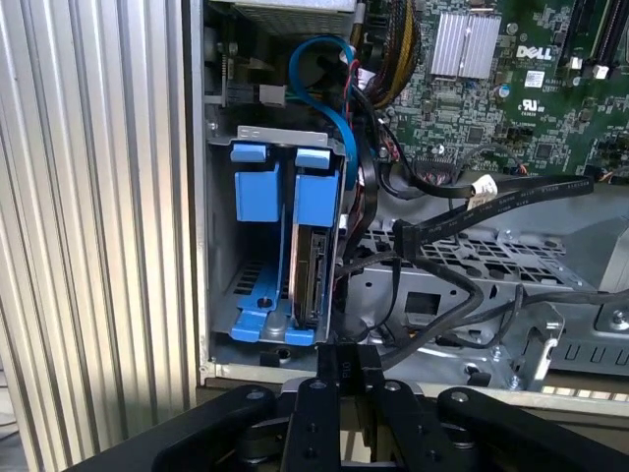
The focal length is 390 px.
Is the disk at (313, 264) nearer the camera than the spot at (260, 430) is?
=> no
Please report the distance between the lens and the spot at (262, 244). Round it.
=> about 35 cm
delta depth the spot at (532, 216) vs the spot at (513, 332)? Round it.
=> about 8 cm
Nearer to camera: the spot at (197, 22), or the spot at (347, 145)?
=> the spot at (197, 22)
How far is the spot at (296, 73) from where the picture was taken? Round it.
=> about 24 cm
